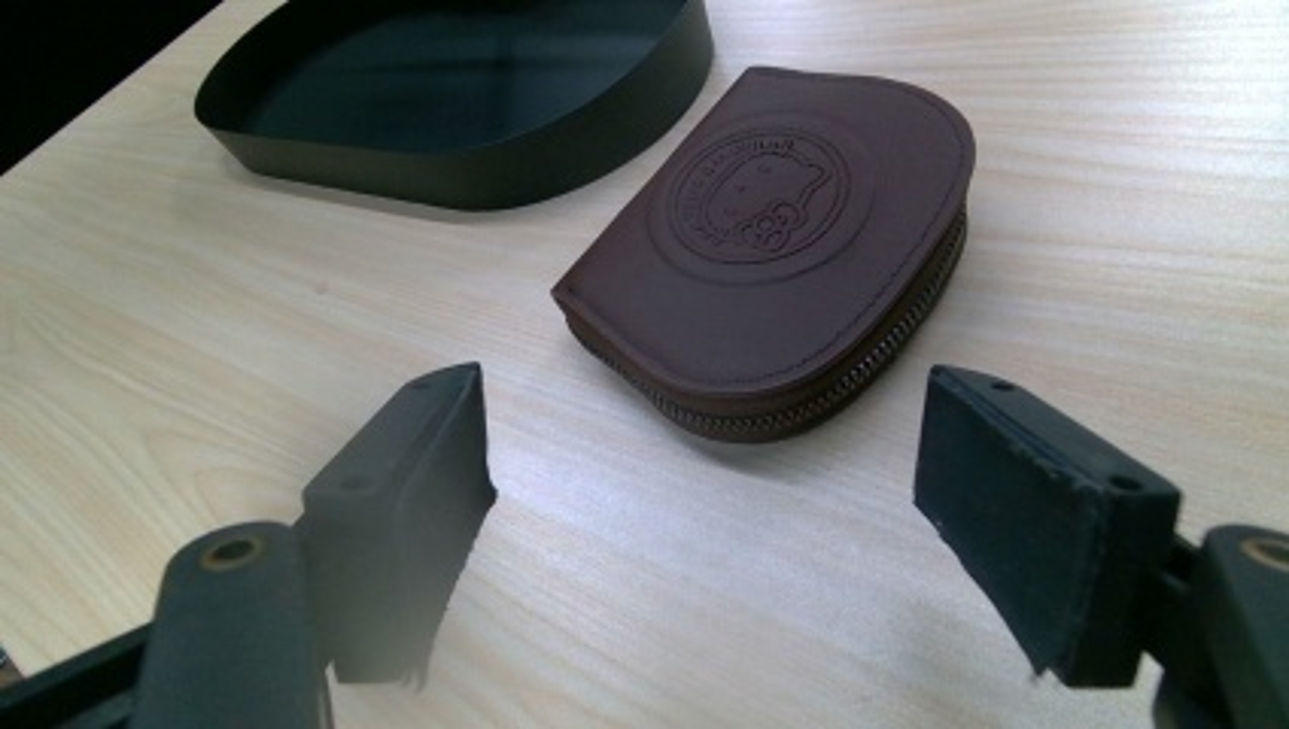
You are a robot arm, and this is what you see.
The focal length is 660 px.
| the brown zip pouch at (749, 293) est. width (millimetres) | 109 |
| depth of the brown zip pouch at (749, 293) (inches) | 6.3 |
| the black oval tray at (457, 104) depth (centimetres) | 31.4 |
